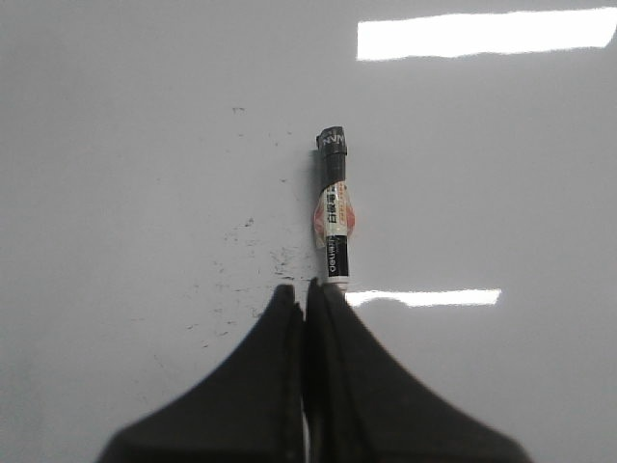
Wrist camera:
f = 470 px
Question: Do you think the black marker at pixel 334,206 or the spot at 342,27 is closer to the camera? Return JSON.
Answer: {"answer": "black marker at pixel 334,206"}

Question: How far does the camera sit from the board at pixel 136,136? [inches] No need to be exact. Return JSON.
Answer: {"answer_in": 14}

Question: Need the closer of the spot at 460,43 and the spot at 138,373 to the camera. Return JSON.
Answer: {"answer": "spot at 138,373"}

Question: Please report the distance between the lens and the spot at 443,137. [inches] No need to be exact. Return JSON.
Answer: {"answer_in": 14}

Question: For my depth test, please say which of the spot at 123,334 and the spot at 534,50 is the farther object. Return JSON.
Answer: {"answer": "spot at 534,50"}

